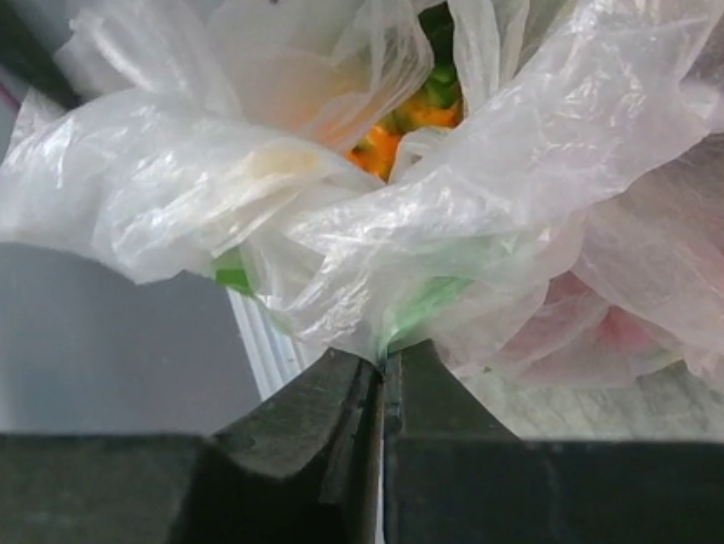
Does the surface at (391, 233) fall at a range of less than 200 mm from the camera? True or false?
True
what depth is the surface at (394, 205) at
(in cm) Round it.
11 cm
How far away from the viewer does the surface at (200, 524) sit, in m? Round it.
0.04 m
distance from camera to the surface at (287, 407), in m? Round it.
0.09 m
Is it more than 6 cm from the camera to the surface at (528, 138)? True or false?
True
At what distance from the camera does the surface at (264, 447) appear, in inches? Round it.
3 in
